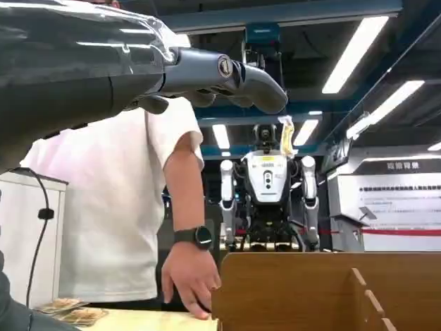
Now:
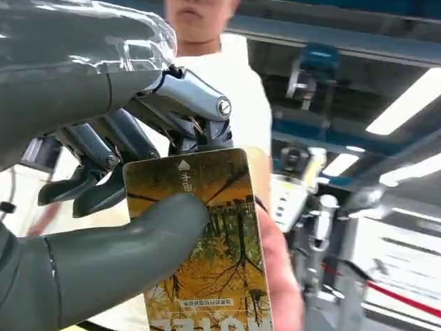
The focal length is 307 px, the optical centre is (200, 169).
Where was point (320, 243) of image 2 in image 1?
[312, 202]
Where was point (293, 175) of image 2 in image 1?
[271, 147]
